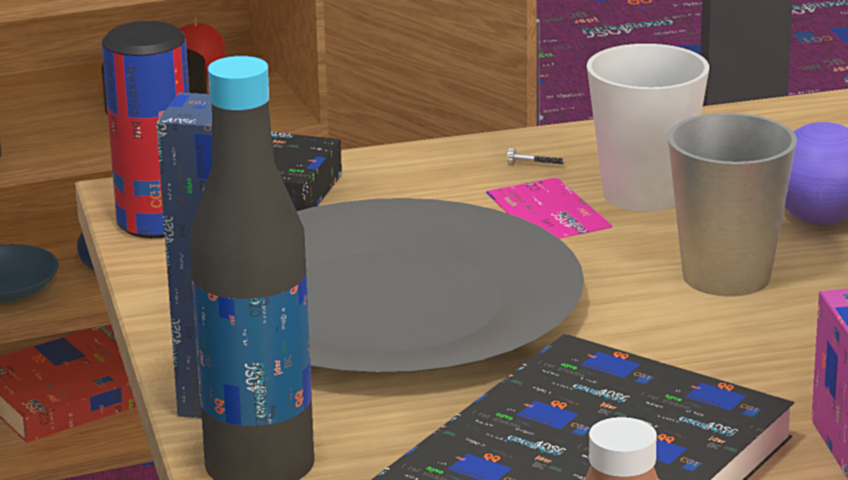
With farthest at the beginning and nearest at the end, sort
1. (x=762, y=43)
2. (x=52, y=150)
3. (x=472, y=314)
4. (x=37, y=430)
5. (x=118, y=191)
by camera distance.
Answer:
(x=762, y=43), (x=37, y=430), (x=52, y=150), (x=118, y=191), (x=472, y=314)

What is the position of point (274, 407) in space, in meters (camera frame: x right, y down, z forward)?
(-0.079, 0.088, 1.281)

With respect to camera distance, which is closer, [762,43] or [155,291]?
[155,291]

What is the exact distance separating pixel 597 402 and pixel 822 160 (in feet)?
0.973

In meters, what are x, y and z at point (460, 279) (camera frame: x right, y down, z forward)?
(0.023, 0.025, 1.512)

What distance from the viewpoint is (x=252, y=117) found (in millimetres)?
1225

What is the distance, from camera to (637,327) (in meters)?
1.459

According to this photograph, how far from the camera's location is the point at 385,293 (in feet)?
4.911

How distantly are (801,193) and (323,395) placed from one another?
35.8cm

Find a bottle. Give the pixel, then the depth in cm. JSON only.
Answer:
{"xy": [250, 293], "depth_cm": 124.9}

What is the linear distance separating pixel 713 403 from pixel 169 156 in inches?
12.79

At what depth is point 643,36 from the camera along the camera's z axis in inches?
148.05

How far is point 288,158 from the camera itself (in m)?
1.625

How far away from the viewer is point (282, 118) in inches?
100.76

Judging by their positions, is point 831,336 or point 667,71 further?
point 667,71

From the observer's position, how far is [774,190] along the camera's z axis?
4.797 feet

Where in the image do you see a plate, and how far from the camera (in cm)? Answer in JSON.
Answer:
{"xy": [429, 283], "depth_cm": 150.8}

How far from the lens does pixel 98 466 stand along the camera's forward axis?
262.1 cm

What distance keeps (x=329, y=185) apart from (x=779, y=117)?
0.339 metres
